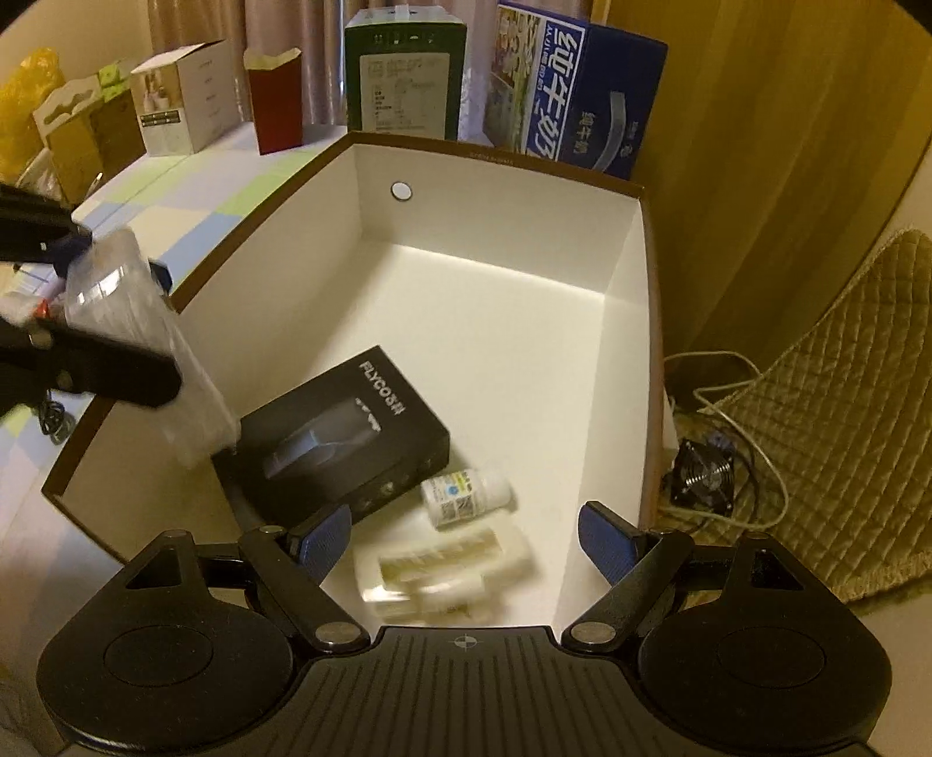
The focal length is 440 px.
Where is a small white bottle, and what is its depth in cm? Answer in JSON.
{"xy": [466, 492], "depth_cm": 23.9}
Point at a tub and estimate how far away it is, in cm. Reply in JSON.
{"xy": [136, 307], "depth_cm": 9.5}
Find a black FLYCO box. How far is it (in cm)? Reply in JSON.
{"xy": [335, 434], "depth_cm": 23.2}
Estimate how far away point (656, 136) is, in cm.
45.7
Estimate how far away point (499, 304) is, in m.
0.36
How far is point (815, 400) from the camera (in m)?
0.47
